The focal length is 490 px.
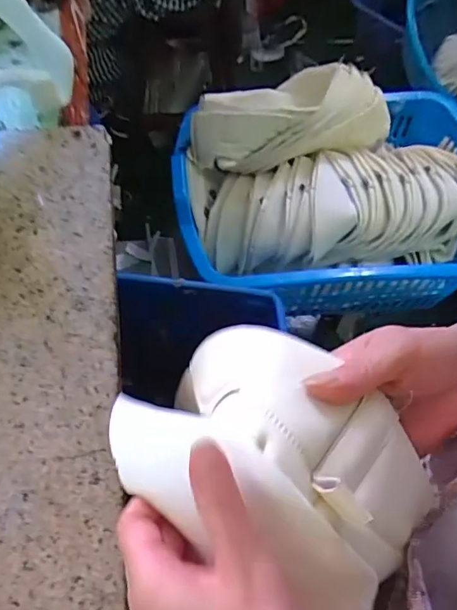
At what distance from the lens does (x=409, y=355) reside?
0.245 m

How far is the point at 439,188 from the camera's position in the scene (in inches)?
33.18

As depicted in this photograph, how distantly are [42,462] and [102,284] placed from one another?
0.406 feet

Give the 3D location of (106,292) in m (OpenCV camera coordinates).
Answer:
(-0.082, -0.006, 0.325)

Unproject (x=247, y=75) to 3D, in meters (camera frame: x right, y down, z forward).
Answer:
(0.046, -0.703, 1.750)

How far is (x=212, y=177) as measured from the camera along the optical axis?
0.944 meters

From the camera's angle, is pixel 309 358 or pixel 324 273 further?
pixel 324 273

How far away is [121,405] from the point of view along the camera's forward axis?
0.897ft

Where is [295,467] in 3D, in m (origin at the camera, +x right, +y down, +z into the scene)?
(0.029, 0.071, 0.206)

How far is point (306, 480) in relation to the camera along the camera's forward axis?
0.205 meters

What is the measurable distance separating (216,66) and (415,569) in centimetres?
166.2

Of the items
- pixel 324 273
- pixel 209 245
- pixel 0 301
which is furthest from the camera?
pixel 209 245

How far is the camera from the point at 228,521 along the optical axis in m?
0.181

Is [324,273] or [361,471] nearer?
[361,471]

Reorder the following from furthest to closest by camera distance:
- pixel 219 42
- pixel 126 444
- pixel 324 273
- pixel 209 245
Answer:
pixel 219 42 → pixel 209 245 → pixel 324 273 → pixel 126 444

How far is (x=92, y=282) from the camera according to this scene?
328 millimetres

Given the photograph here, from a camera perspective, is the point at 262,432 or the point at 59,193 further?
the point at 59,193

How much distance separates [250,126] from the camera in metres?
0.817

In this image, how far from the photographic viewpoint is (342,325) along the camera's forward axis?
3.811 feet

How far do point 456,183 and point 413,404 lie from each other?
693mm

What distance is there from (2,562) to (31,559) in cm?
1.5

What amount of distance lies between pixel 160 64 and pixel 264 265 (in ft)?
2.046

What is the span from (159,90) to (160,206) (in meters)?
0.256
